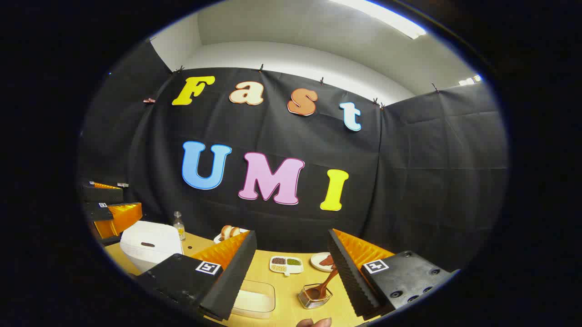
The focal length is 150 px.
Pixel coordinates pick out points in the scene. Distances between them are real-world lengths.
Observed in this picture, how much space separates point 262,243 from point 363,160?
0.969 metres

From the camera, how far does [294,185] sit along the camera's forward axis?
0.878m

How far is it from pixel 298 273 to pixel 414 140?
3.953ft

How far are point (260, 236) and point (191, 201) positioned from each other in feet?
1.630

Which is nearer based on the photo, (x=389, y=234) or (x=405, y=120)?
(x=389, y=234)

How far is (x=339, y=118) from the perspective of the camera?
1012mm

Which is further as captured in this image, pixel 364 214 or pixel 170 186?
pixel 364 214

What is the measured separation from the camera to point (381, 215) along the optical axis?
87.0 centimetres

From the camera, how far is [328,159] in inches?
37.23

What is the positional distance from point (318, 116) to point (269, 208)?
2.521ft

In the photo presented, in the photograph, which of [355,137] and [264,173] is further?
[355,137]

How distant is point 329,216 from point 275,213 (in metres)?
0.361

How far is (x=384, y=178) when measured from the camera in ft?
3.149

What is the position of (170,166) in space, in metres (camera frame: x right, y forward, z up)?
(-0.752, 0.683, 0.005)

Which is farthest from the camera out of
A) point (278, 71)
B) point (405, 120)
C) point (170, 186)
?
point (278, 71)

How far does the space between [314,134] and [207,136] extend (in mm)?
696

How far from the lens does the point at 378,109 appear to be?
45.19 inches

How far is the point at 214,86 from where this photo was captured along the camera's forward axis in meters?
0.792

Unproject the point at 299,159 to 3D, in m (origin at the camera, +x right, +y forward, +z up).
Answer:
(0.051, 0.904, 0.056)

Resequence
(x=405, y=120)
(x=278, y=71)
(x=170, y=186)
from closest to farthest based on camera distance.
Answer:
(x=170, y=186) → (x=405, y=120) → (x=278, y=71)

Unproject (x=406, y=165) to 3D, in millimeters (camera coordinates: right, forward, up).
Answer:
(821, 810, 16)

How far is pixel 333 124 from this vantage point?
99.2 centimetres

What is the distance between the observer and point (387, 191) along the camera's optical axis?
904 millimetres
